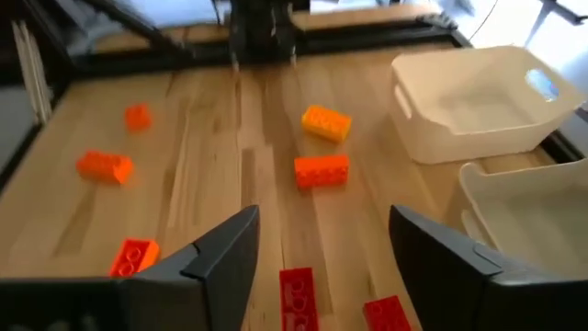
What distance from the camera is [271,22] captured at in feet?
1.71

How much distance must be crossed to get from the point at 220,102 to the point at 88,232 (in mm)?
261

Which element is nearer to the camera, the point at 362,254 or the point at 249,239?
the point at 249,239

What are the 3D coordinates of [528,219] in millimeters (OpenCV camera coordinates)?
(257, 60, 330)

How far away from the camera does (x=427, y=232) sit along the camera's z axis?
0.266 feet

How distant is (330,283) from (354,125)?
233mm

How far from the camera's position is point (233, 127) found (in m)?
0.45

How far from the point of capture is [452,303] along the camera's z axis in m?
0.07

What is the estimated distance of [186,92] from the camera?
1.673 feet

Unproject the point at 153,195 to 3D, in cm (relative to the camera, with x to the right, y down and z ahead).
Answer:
(-18.4, 3.7, 37.4)

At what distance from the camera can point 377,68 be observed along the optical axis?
1.740ft

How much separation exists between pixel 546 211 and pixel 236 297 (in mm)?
393

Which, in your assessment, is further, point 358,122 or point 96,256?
point 358,122

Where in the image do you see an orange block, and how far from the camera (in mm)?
(322, 169), 357 mm

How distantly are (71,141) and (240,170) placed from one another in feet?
0.90

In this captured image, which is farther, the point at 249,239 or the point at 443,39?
the point at 443,39

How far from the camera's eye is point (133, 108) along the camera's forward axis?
0.46 metres

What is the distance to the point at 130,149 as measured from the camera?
429mm
